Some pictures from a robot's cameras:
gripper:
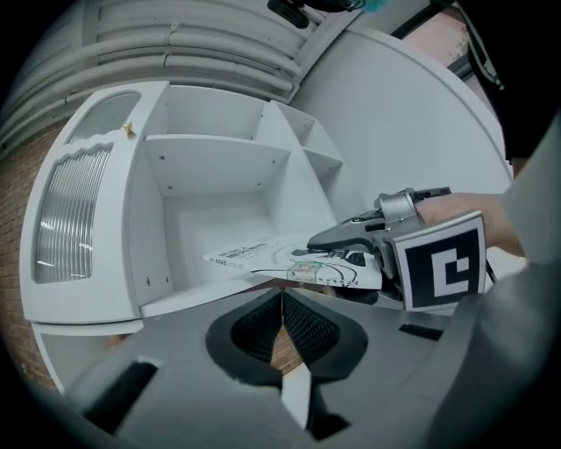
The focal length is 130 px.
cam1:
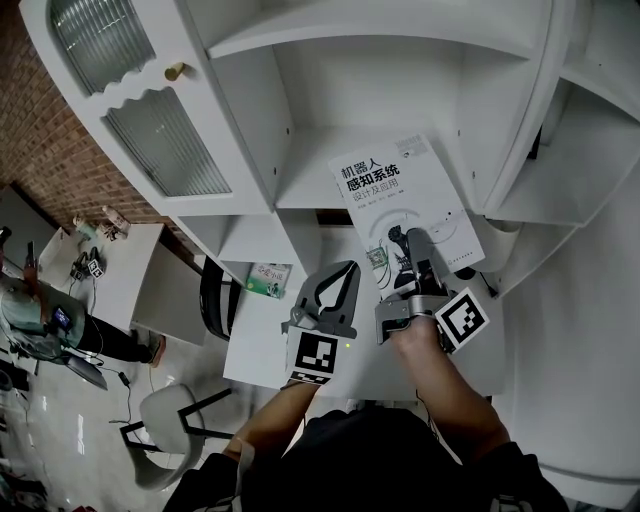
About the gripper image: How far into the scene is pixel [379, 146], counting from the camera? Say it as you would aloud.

Sixty-four centimetres

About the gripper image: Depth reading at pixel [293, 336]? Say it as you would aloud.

Nine centimetres

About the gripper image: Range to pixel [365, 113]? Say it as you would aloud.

Sixty-three centimetres

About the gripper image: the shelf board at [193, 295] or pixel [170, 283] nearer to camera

The shelf board at [193, 295]

